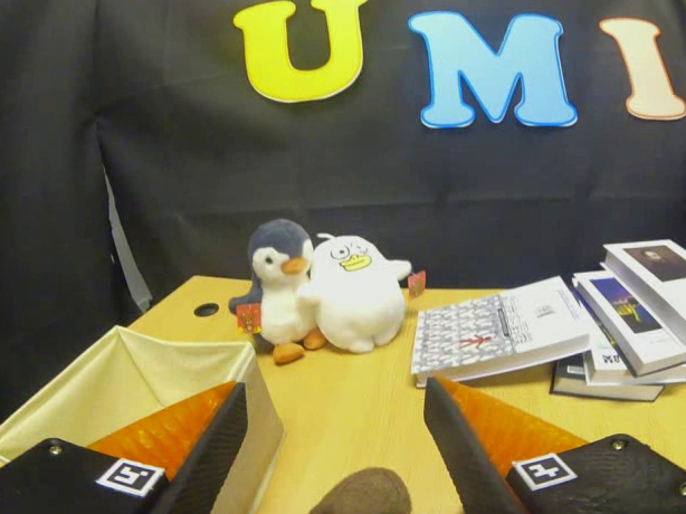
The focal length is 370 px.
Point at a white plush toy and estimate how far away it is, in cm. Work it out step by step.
Pixel: (352, 288)
Edge pixels: (311, 278), (404, 312)
Span in pixels = √((404 − 311)² + (312 − 278)²) = 99 px
Physical span ≈ 15.6 cm
Depth = focal length × physical span ÷ span in pixels = 370 × 15.6 ÷ 99 = 58.3 cm
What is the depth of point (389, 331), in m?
0.55
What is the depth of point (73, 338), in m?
0.81
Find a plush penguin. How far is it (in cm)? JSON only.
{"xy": [277, 249], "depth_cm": 51.8}
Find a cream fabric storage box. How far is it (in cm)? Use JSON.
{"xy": [139, 372], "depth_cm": 37.2}
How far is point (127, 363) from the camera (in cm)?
36.4
